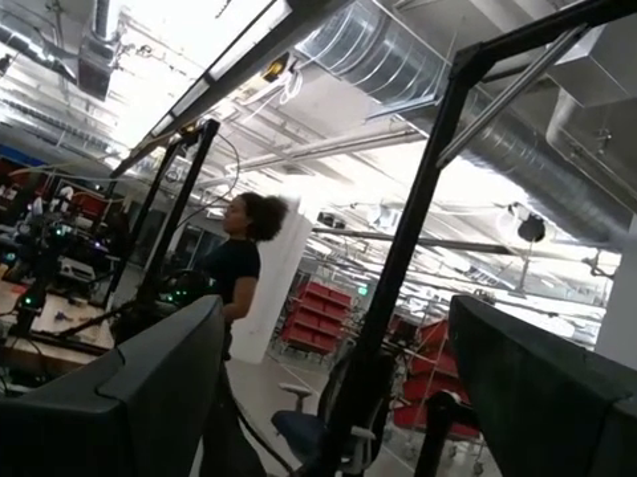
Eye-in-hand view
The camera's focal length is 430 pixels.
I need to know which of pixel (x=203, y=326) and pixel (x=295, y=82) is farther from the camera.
pixel (x=295, y=82)
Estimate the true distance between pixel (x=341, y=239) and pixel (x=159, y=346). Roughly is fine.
5.9 m
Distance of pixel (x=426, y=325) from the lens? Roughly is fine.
5.5 m
